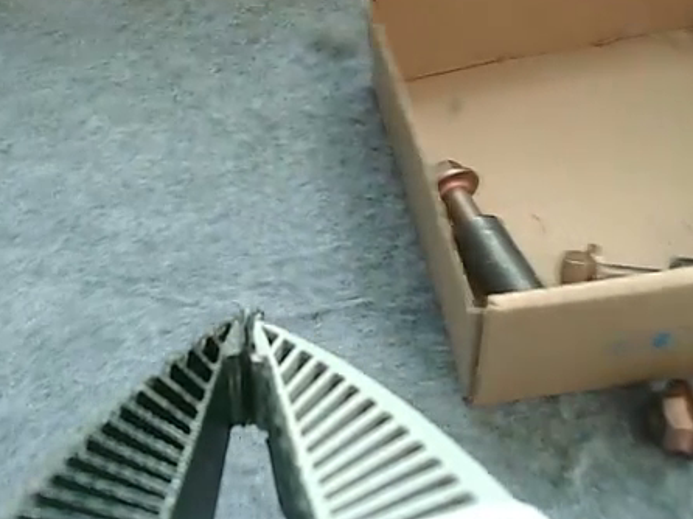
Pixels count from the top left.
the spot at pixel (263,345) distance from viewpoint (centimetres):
12.3
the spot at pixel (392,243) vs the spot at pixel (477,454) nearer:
spot at pixel (477,454)
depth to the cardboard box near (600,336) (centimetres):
18.4
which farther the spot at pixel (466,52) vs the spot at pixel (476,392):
spot at pixel (466,52)
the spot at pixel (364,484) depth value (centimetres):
9.2
